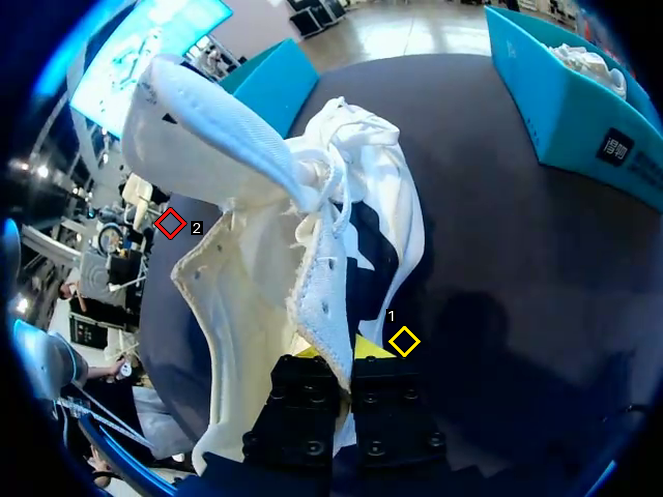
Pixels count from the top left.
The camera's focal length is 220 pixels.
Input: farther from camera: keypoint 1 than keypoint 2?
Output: no
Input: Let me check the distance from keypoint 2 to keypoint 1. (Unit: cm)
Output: 71.3 cm
